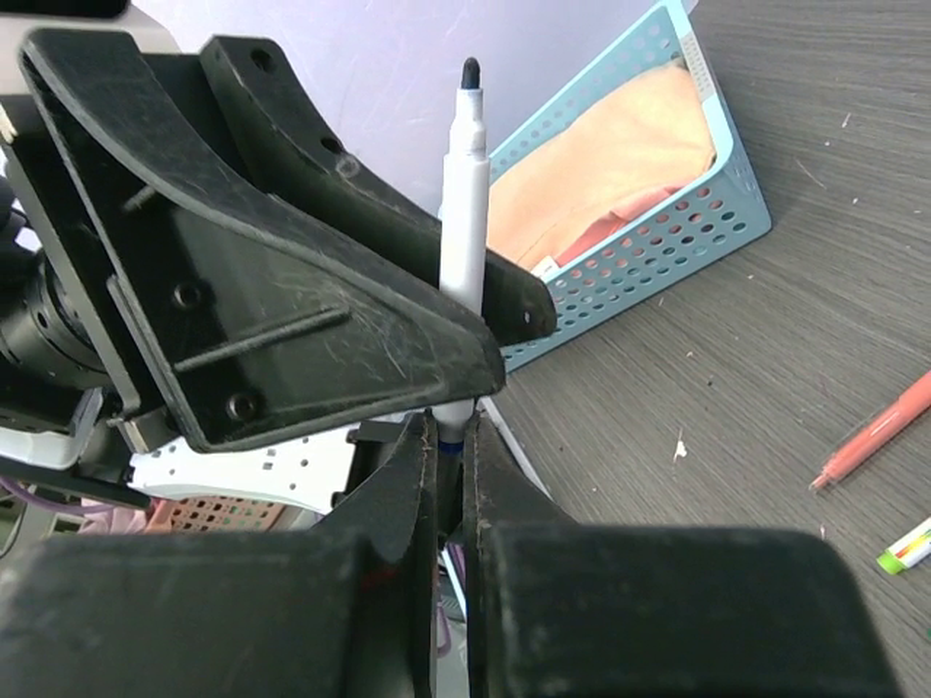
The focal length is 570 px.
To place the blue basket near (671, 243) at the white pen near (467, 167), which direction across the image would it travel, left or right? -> Left.
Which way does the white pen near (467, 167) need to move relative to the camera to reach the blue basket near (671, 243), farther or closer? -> Farther.
